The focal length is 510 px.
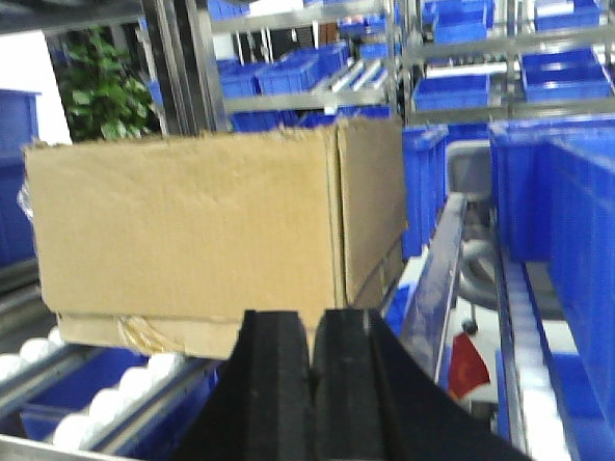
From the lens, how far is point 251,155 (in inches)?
15.99

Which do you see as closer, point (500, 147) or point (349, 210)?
point (349, 210)

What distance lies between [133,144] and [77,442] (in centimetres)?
23.3

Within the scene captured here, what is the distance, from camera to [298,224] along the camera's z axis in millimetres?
406

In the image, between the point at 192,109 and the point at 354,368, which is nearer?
the point at 354,368

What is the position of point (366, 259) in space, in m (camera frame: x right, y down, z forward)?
(0.053, 0.026, 0.470)

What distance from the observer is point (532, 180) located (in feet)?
2.210

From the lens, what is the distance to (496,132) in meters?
0.700

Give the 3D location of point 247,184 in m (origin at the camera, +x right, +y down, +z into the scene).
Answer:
(-0.048, -0.037, 0.413)

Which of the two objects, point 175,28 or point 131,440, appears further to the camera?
point 175,28

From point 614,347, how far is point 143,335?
1.236ft

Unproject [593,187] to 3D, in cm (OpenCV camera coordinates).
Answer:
(21.2, -3.2, 38.8)

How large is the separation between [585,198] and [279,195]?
24.8 cm

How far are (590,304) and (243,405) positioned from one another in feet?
1.245

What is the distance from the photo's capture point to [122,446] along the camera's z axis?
39.8 centimetres

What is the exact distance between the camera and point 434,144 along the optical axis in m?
0.792

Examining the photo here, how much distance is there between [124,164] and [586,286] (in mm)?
393

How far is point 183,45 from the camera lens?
2.939 ft

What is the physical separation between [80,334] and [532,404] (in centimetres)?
40.5

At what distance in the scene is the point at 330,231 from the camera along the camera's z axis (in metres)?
0.402

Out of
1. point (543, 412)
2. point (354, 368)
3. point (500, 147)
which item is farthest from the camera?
point (500, 147)

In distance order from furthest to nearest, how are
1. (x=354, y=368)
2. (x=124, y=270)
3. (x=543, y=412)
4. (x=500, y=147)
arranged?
(x=500, y=147), (x=124, y=270), (x=543, y=412), (x=354, y=368)

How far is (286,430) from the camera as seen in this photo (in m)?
0.081
